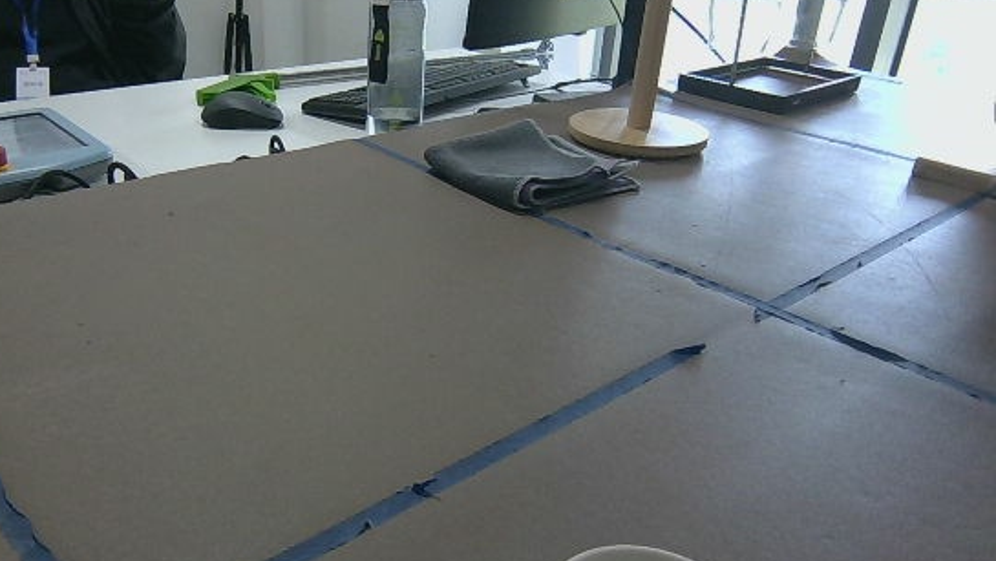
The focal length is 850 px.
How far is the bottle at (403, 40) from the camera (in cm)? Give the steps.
Physical span ≈ 6.2 cm
Endpoints: (370, 40), (423, 40)
Apparent span = 423 - 370 = 53 px
Distance = focal length * physical span / apparent span = 850 * 6.2 / 53 = 99.4 cm
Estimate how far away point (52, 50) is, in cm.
151.7
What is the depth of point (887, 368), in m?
0.435
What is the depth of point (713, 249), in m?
0.569
